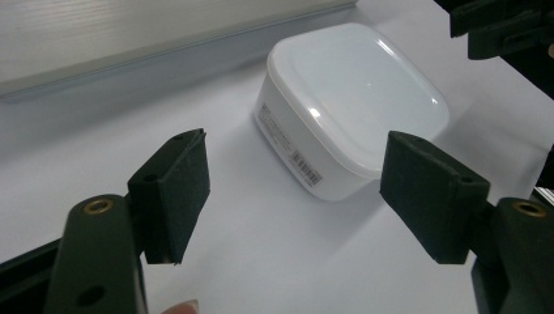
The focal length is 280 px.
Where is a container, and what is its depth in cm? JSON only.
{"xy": [353, 106], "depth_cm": 18.1}
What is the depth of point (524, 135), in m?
0.370
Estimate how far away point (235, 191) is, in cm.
19.5
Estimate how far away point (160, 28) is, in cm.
22.8
